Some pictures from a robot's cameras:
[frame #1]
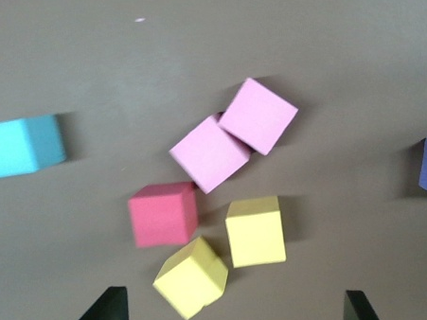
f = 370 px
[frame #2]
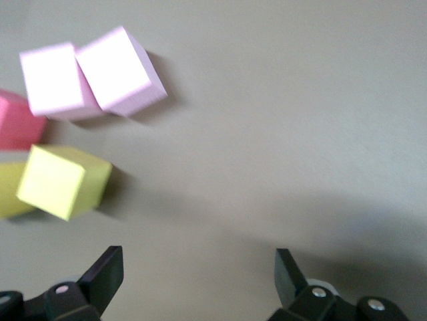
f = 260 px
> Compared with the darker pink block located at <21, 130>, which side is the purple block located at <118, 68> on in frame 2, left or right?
right
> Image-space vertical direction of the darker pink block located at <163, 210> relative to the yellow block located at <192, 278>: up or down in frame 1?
up
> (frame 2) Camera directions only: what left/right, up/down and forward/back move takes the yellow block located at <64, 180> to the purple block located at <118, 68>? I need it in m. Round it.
0.06 m to the right, 0.11 m up, 0.01 m back
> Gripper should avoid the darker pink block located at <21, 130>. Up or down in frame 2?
down
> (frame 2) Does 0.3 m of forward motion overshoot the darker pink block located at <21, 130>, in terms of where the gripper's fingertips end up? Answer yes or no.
yes
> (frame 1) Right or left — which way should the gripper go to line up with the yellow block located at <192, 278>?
left
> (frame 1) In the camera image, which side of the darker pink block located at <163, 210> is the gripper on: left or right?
right
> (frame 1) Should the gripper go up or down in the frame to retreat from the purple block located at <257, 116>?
down
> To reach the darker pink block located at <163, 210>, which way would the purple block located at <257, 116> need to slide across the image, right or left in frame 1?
left
